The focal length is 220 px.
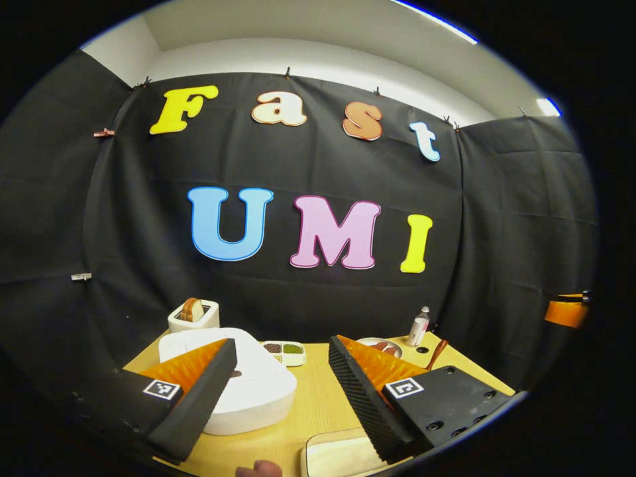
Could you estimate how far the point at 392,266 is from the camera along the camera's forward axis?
0.880 metres

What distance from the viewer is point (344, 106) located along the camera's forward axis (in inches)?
32.00

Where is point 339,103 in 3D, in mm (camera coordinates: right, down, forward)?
(139, -721, 810)

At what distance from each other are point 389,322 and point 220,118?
4.197 feet

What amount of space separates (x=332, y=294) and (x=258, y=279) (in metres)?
0.301

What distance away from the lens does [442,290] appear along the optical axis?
986 millimetres

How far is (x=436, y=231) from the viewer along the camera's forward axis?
37.08 inches

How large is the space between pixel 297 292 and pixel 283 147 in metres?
0.652

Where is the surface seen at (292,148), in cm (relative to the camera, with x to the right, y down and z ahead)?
(-8.8, -41.2, 77.6)

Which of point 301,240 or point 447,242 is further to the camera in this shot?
point 447,242

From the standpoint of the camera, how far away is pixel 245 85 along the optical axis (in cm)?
70.4

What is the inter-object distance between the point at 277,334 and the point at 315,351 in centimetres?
19.4

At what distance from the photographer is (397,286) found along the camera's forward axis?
89.3cm

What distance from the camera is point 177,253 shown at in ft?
2.213

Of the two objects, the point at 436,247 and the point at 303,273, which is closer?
the point at 303,273

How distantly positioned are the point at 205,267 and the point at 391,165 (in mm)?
917

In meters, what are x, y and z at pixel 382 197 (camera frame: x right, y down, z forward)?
(0.278, -0.196, 0.856)

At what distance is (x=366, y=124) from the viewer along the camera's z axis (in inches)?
32.81

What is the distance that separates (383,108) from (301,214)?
2.506 ft

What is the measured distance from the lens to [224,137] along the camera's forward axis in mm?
701
